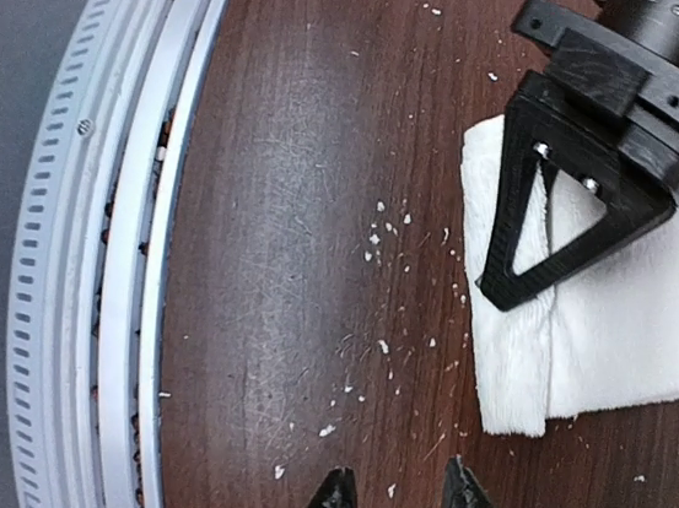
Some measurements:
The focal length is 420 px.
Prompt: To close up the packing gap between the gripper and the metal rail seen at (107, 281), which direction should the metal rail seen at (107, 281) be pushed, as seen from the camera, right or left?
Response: right

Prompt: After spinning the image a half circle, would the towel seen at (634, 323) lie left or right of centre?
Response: left

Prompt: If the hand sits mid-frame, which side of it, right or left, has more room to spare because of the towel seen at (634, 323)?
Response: left

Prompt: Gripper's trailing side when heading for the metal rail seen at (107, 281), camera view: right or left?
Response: right

